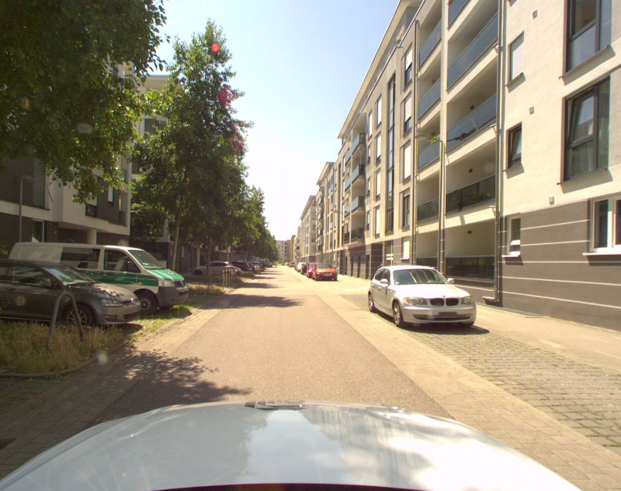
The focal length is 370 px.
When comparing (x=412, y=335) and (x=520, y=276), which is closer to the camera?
(x=412, y=335)

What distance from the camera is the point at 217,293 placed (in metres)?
17.0

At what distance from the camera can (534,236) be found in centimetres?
1168

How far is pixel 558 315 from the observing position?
10595 mm

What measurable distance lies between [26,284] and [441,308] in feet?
28.8

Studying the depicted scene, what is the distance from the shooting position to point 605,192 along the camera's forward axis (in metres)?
9.39

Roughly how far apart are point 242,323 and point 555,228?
8.83 metres

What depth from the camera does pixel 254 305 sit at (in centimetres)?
1274

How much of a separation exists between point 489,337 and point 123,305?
24.7ft

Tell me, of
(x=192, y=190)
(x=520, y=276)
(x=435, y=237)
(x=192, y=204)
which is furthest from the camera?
(x=435, y=237)

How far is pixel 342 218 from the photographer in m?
46.4

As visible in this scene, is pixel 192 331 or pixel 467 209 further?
pixel 467 209

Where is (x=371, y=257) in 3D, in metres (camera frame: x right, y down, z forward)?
(4.85, 1.01, 31.28)

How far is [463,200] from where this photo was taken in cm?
1775

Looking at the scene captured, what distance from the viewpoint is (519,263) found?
1234cm

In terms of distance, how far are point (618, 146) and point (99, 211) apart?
2107 centimetres

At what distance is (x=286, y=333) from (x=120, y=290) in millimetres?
3947

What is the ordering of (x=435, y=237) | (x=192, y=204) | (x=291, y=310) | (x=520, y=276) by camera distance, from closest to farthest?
(x=291, y=310)
(x=520, y=276)
(x=192, y=204)
(x=435, y=237)

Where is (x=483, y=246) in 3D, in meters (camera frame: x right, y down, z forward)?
(7.70, 0.06, 17.70)

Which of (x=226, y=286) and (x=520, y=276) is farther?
(x=226, y=286)

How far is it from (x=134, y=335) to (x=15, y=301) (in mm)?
2502

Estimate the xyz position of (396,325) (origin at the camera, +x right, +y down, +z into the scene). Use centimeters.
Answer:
(197, 187, 886)

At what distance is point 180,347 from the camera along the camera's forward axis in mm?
6395
